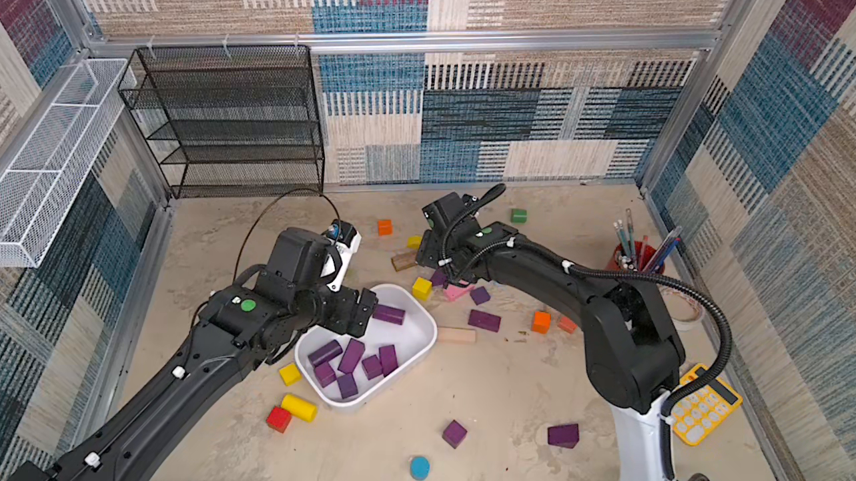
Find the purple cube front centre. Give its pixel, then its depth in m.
(454, 433), 0.845 m
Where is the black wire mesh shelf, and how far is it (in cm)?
(197, 105), 108.0 cm
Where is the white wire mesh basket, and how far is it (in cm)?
(23, 214), 72.6 cm
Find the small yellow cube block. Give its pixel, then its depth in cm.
(289, 376), 91.3 cm
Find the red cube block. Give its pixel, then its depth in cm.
(279, 418), 87.1 cm
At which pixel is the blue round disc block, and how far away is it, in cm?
(419, 467), 80.5 cm
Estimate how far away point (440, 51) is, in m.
1.009
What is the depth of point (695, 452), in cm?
84.5
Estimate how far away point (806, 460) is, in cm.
81.8
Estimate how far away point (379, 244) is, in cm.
112.2
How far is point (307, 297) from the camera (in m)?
0.633
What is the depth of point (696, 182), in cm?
108.2
